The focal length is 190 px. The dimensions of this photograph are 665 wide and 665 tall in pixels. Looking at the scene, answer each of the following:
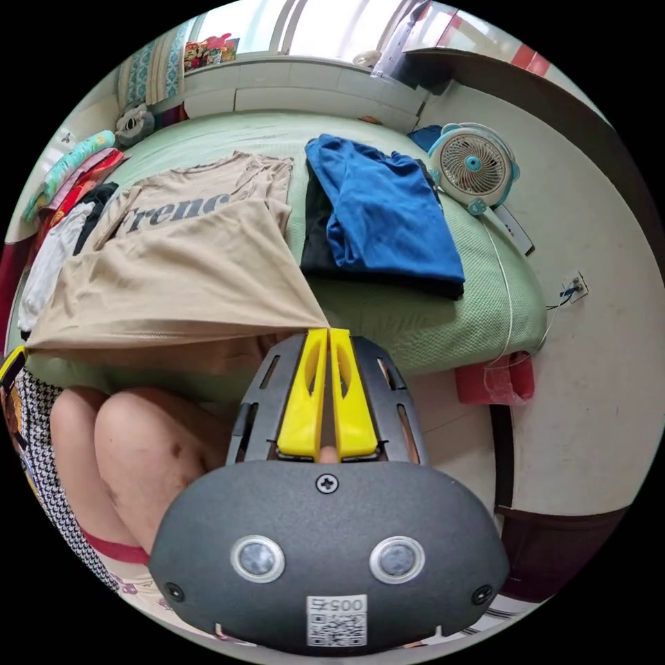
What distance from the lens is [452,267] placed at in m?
0.294

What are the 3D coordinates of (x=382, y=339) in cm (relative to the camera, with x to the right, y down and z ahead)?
(7.4, 0.3, 29.9)

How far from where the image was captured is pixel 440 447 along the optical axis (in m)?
0.804

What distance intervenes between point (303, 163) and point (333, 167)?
10.79 inches

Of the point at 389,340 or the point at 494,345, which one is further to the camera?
the point at 494,345

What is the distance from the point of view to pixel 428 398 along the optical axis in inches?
34.39

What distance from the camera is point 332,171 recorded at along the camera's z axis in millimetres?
250

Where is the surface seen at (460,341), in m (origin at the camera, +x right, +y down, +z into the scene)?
(0.262, 0.009, 0.354)

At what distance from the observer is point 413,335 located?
12.42 inches

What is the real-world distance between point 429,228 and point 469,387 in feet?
2.797

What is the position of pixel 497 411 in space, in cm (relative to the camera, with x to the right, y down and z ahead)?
(99.6, 45.8, 88.2)

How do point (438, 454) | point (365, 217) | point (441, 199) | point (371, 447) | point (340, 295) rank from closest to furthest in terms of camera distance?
point (371, 447) < point (365, 217) < point (340, 295) < point (441, 199) < point (438, 454)

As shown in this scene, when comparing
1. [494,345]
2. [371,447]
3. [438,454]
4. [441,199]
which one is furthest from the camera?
[438,454]

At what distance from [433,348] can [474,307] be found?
0.152m

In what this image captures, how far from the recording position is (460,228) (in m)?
0.450

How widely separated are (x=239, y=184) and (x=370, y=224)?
1.171 ft

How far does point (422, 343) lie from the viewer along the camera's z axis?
32.6cm

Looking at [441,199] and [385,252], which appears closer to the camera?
[385,252]

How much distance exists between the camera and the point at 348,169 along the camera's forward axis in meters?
0.252

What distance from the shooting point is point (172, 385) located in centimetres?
24.3

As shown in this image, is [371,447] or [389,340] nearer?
[371,447]

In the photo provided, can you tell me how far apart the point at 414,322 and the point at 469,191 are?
62.4cm

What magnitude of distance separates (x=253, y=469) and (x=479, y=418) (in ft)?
4.294
